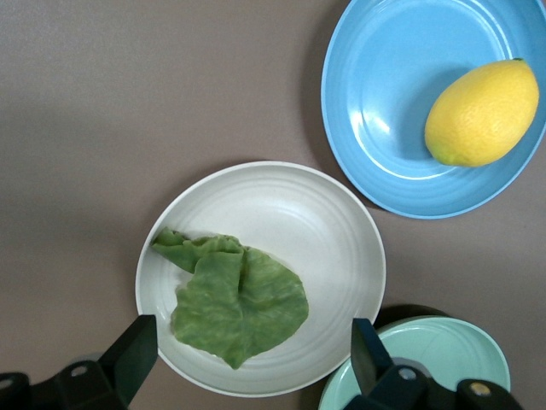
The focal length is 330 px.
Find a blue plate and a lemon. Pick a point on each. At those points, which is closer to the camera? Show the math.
Blue plate: pixel (395, 55), depth ≈ 25.7 cm
Lemon: pixel (484, 113), depth ≈ 22.3 cm
Compare the depths: 22.3 < 25.7
Closer to the camera: lemon
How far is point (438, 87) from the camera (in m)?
0.27
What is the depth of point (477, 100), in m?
0.22
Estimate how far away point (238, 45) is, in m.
0.24
